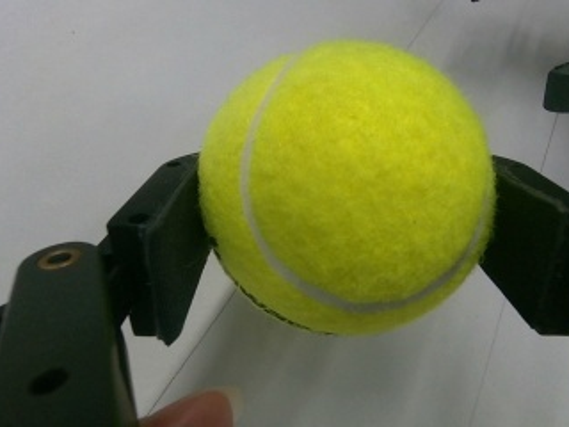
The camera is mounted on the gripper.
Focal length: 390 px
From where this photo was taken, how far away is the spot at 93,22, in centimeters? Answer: It's 19.4 centimeters away.
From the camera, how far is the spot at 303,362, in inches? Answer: That's 5.1 inches.
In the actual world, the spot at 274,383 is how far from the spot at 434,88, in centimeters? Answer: It comes to 10.0 centimeters.
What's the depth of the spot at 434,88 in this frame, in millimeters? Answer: Roughly 79 millimeters.
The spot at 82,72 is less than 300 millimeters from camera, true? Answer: Yes.
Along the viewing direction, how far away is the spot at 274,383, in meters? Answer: About 0.125 meters from the camera.
